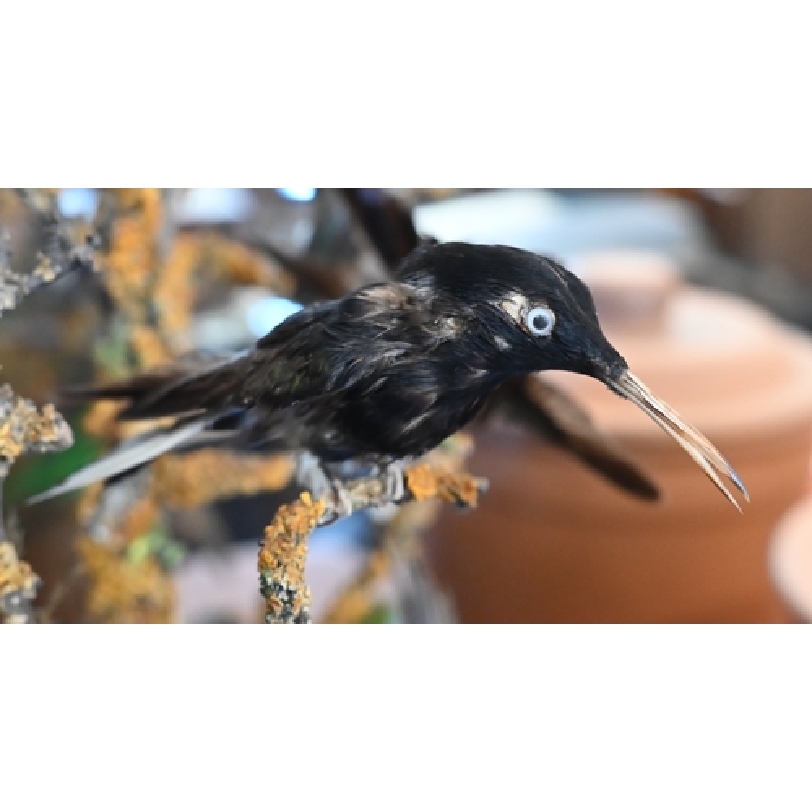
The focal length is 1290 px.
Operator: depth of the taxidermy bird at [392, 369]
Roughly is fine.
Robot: The taxidermy bird at [392, 369] sits about 17cm away.
